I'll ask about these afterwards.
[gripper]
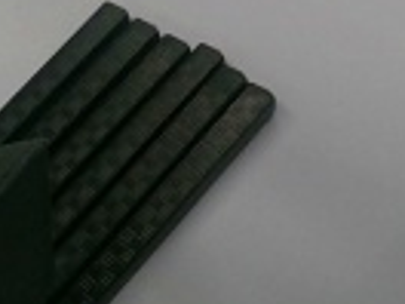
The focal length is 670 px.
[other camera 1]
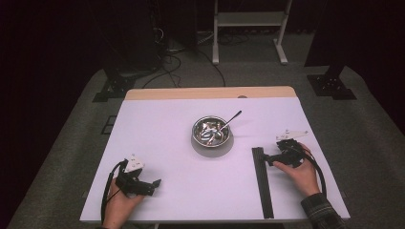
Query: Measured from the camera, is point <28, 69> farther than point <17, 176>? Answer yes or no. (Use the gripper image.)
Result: Yes.
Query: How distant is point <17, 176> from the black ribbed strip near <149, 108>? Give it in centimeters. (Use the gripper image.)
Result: 4.7 cm.
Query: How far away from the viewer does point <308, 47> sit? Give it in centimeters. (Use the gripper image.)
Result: 13.2 cm.
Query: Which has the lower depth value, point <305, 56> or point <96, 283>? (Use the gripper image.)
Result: Point <96, 283>.
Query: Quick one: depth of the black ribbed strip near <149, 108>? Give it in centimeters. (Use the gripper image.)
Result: 12.3 cm.
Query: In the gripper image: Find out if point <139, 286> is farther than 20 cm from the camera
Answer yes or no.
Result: No.
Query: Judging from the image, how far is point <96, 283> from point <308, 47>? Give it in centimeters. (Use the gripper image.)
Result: 6.1 cm.
